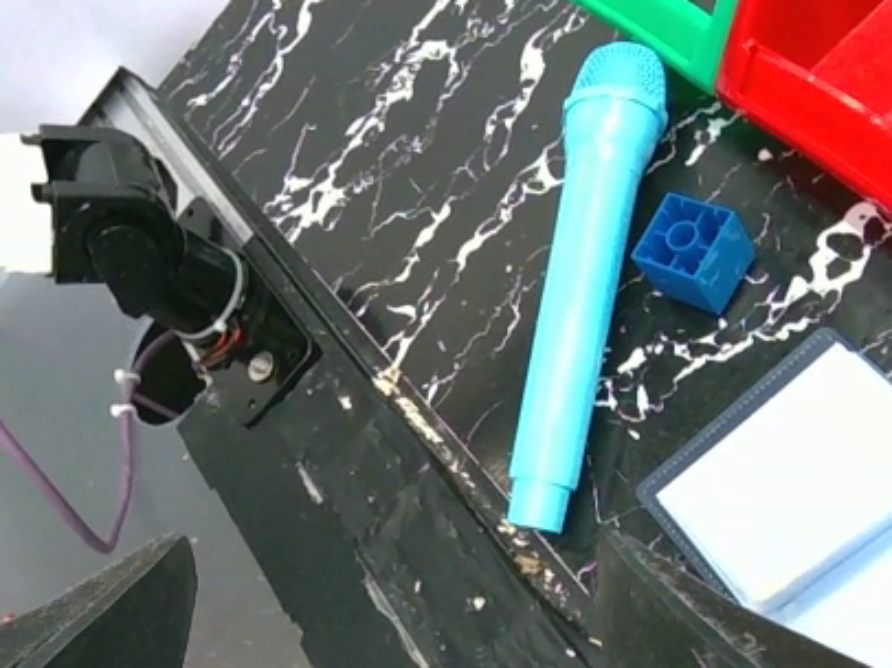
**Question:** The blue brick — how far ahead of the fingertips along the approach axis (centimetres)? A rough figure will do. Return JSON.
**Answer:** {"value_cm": 21}

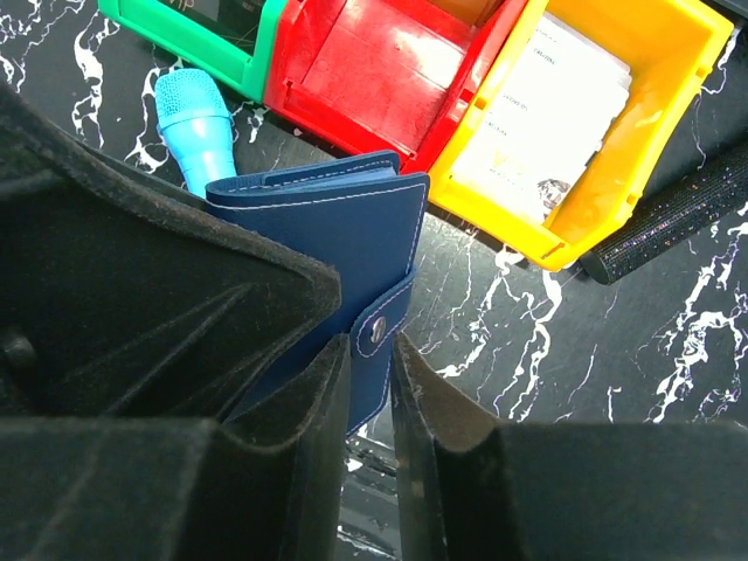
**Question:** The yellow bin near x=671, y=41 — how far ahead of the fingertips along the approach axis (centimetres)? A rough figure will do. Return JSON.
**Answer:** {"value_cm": 24}

